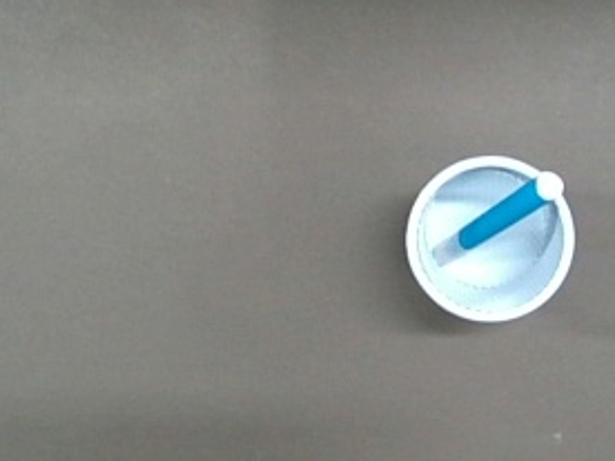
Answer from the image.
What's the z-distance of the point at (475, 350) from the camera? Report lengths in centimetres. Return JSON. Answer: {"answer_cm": 56.6}
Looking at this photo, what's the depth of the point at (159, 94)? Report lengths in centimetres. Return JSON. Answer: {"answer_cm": 58.9}
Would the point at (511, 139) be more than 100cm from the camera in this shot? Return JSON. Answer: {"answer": false}
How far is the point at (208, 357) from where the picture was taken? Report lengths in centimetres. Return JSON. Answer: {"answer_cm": 59.4}
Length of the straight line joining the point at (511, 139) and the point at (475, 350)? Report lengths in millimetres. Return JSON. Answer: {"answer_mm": 142}
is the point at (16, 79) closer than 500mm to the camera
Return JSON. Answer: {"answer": false}
